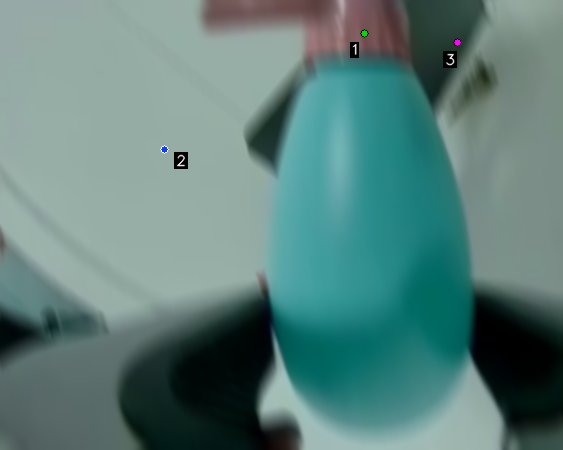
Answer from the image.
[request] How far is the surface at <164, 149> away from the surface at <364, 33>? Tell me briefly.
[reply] ~23.6 inches
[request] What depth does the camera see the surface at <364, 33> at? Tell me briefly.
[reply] Somewhere near 1.4 inches.
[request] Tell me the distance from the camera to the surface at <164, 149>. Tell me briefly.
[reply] 21.8 inches or so.
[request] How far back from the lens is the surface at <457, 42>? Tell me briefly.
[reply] Around 14.5 inches.
